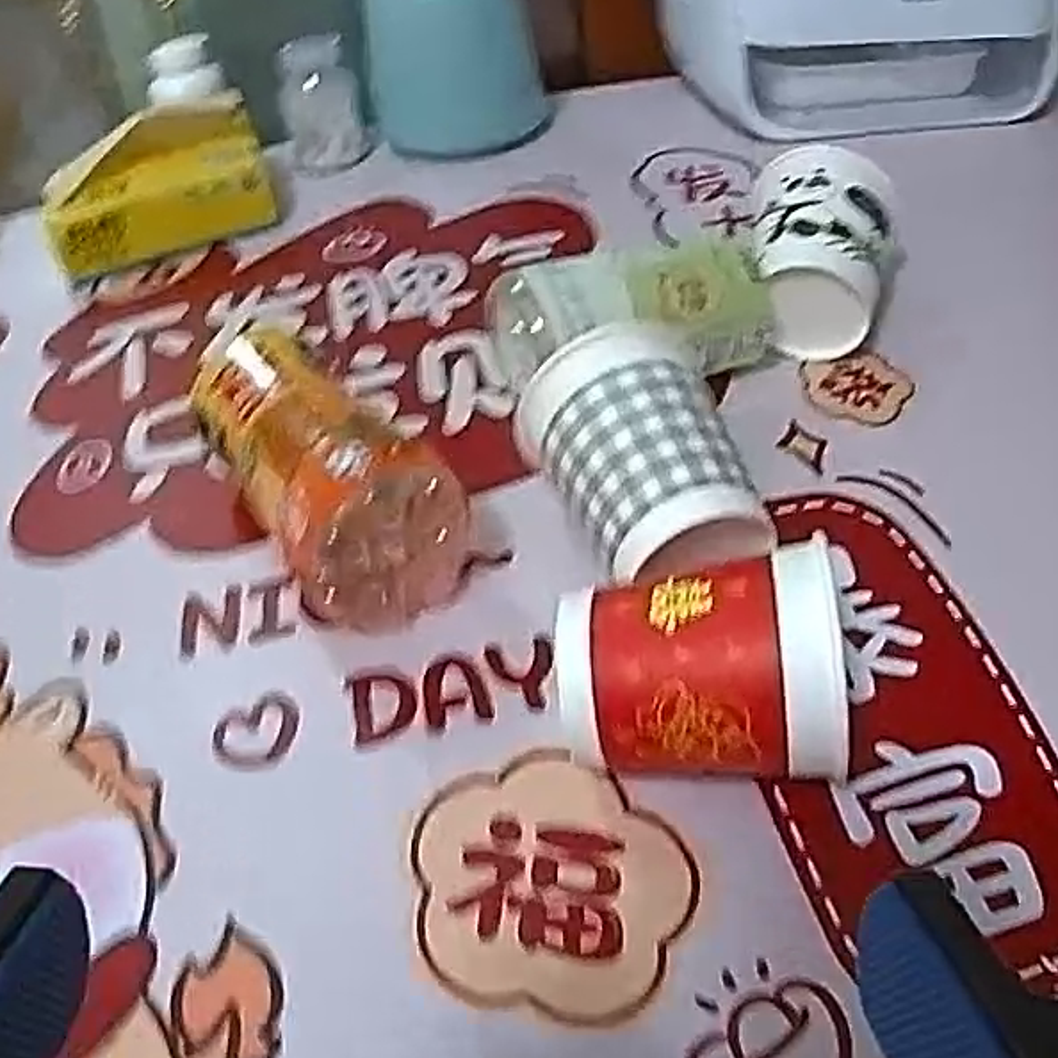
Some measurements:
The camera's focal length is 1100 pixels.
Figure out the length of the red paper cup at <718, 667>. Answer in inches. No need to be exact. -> I'd put the red paper cup at <718, 667> at 3 in.
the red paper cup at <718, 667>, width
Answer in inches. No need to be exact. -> My estimate is 2 in.
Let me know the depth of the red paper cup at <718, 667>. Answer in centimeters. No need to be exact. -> Around 28 cm.
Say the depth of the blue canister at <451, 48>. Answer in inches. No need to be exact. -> Close to 24 in.
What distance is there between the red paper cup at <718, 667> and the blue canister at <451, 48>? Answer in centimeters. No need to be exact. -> Close to 49 cm.
